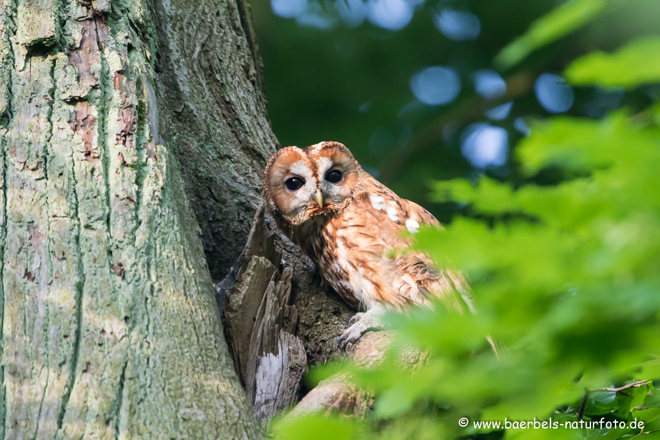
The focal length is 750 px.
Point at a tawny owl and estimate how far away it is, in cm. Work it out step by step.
Pixel: (355, 232)
Endpoints: (278, 152), (458, 310)
Size in the image = sqrt((458 - 278)^2 + (310 - 152)^2) = 240 px
Actual size: about 30.7 cm
Distance = focal length * actual size / size in the image = 750 * 30.7 / 240 = 95.9 cm
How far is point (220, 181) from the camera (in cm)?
92.6
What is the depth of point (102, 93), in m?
0.736
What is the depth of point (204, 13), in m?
1.043
